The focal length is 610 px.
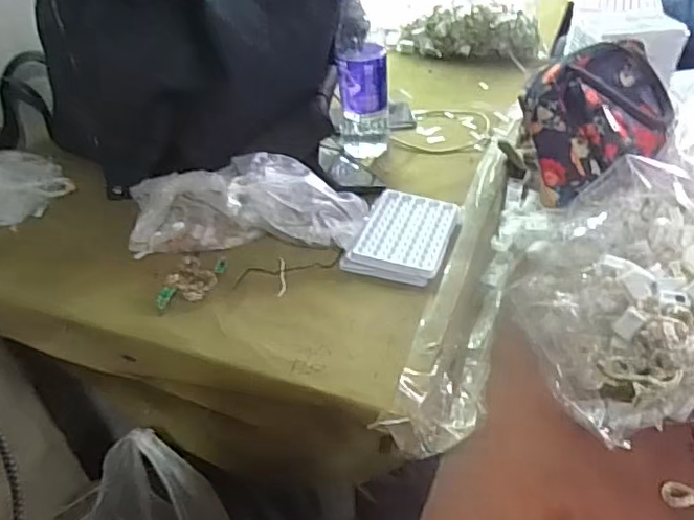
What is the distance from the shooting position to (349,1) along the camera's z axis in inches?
29.15

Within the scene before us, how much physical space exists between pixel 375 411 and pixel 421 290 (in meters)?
0.156

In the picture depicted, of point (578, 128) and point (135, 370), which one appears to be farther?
point (578, 128)

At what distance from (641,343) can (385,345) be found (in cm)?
22.3

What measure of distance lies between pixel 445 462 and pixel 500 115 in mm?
579

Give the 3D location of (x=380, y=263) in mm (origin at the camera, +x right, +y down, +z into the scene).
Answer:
(35, 3, 626)

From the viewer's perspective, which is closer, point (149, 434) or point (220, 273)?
point (149, 434)

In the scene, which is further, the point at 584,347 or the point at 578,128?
the point at 578,128

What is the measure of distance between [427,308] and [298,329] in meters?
0.125

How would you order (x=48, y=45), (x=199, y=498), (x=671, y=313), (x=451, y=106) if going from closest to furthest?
(x=671, y=313) < (x=199, y=498) < (x=48, y=45) < (x=451, y=106)

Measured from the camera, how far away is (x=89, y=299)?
628mm

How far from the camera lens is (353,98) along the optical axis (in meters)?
0.775

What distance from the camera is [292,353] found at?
1.815 ft

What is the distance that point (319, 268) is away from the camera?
2.128 ft

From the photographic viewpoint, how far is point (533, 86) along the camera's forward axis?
685mm

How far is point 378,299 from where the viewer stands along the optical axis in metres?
0.604

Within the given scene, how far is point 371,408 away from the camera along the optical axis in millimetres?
500

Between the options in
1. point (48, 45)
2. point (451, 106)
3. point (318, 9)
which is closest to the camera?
point (318, 9)

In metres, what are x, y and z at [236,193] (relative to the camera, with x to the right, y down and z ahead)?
(-0.115, -0.070, 0.640)

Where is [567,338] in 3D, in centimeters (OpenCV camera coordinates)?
(20.8, 7.4, 56.8)

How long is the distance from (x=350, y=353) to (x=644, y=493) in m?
0.263

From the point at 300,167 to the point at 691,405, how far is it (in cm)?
44.7

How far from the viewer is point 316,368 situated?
0.540 m
